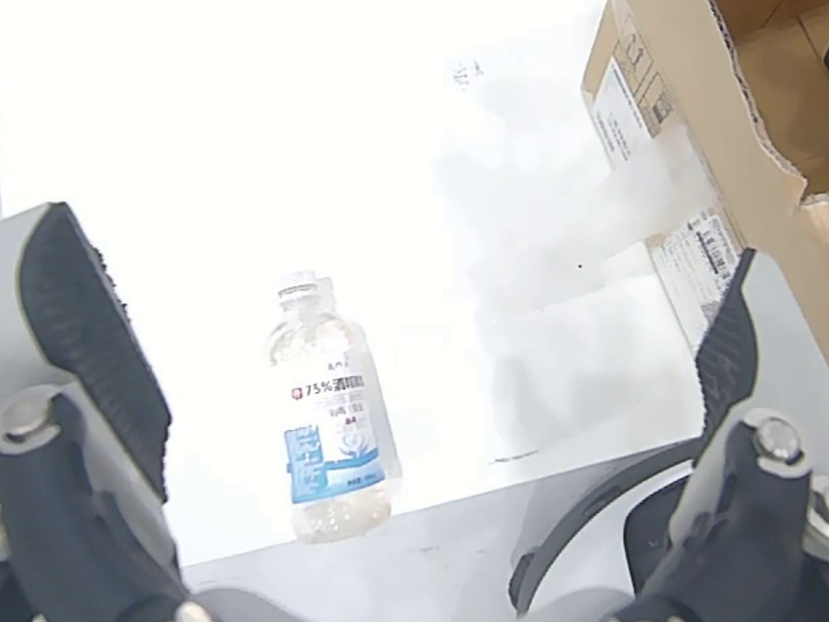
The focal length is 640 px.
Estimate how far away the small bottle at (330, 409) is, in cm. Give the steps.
Actual size ≈ 17.8 cm
Opposite edges: (310, 271), (349, 535)
Size in the image = √((349 − 310)² + (535 − 271)²) = 267 px
Distance = focal length × actual size / size in the image = 640 × 17.8 / 267 = 42.7 cm
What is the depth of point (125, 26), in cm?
50.7
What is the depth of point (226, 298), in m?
0.467
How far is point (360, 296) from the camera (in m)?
0.459
